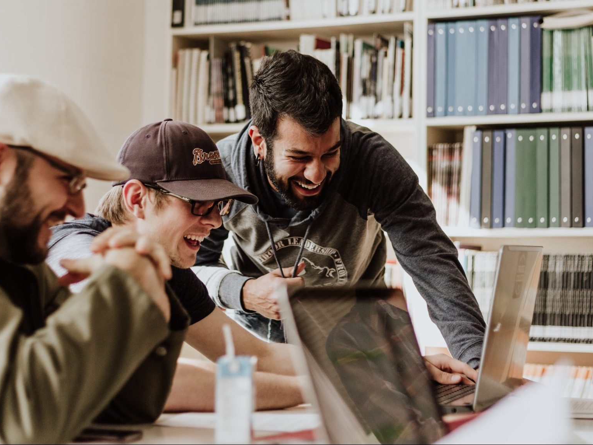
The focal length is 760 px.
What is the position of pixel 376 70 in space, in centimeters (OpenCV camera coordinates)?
(30, -58, 292)

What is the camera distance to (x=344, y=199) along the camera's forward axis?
79.5 inches

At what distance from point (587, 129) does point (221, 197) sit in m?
1.64

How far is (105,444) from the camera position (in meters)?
0.95

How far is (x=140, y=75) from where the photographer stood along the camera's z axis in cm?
318

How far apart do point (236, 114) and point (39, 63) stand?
80 cm

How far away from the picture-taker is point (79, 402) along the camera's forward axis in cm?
79

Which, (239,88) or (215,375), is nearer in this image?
(215,375)

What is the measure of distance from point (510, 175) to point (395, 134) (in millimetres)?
476

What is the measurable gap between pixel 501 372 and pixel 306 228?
86cm

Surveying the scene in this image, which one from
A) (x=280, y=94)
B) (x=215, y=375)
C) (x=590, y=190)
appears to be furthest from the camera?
(x=590, y=190)

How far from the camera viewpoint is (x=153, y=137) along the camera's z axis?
5.30 ft

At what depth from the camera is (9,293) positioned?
3.27 feet

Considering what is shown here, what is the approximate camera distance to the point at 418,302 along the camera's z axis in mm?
2764

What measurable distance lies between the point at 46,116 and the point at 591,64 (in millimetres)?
2255

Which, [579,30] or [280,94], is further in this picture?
[579,30]

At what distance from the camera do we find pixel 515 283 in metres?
1.29

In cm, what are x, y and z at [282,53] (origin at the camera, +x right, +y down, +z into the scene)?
(-4, -44, 197)

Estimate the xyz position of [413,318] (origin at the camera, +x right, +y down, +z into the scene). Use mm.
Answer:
(421, 344, 2773)

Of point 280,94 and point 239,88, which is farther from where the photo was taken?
point 239,88

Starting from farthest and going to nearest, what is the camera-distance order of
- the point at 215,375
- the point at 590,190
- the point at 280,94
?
the point at 590,190, the point at 280,94, the point at 215,375

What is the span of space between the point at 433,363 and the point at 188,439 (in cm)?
65

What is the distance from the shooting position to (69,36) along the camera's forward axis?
2749mm
